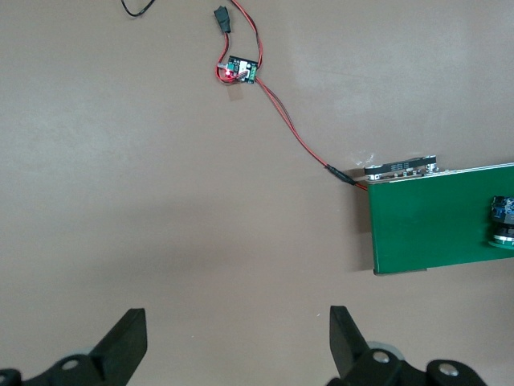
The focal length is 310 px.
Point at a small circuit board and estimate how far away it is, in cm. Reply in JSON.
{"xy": [238, 66], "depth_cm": 50.9}
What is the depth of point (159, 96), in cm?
53.1
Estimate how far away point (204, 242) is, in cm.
57.6
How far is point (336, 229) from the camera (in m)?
0.564
